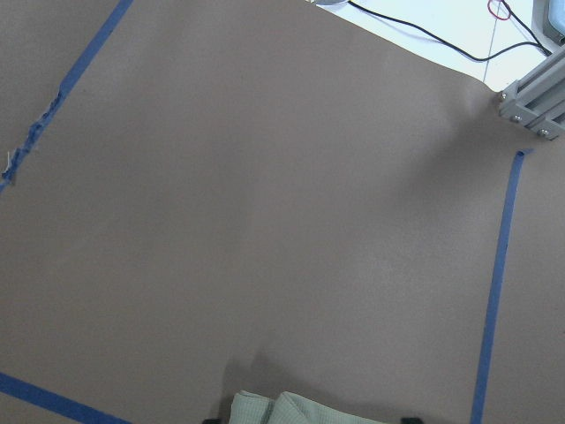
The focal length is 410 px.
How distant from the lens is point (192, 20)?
0.375m

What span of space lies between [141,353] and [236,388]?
69 millimetres

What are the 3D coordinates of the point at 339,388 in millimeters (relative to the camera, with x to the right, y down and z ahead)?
(41, 127, 301)

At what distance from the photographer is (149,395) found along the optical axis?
274 millimetres

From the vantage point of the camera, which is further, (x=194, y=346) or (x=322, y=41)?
(x=322, y=41)

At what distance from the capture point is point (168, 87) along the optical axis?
34.8 cm

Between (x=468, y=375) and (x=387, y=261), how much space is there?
0.359 ft

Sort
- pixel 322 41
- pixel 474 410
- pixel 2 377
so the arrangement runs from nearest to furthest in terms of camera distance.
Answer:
pixel 2 377, pixel 474 410, pixel 322 41

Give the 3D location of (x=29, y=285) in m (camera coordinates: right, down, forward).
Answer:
(-0.172, 0.048, 0.278)

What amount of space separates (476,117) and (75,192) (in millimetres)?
376

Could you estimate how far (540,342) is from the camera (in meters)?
0.353

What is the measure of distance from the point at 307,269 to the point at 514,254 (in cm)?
19.8

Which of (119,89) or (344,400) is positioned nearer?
(344,400)

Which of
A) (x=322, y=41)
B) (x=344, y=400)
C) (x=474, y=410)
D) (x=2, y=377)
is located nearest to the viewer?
(x=2, y=377)

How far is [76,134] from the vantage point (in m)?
0.318

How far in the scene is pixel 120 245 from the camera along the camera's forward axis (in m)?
0.300

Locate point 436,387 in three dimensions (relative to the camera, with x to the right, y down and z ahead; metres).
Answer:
(0.119, 0.134, 0.319)

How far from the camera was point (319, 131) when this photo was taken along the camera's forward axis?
14.54 inches

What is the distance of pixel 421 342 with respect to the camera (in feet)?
1.075

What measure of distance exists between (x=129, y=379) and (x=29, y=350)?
0.067 meters

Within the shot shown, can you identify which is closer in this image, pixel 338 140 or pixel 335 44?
pixel 338 140

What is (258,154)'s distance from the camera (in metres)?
0.348

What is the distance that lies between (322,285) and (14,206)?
234 mm
